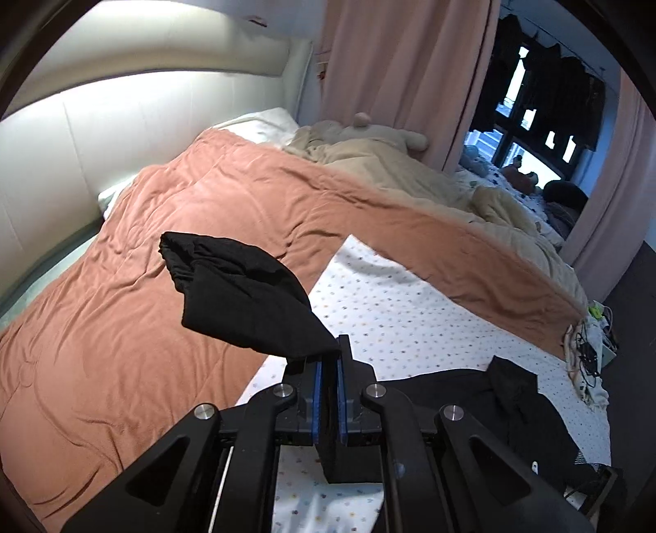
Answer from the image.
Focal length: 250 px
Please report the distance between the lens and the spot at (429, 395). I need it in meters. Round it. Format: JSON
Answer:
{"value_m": 0.39}
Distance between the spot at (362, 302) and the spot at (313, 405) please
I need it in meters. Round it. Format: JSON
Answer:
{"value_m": 0.47}
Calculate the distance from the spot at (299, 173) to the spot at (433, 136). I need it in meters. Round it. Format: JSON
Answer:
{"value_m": 0.89}
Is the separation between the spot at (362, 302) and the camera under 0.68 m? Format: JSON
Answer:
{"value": true}
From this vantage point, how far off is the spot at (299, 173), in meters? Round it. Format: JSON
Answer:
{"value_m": 0.63}
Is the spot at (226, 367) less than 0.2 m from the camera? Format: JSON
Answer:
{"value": false}
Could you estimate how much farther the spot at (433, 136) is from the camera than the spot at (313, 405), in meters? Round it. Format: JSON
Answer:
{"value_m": 1.00}
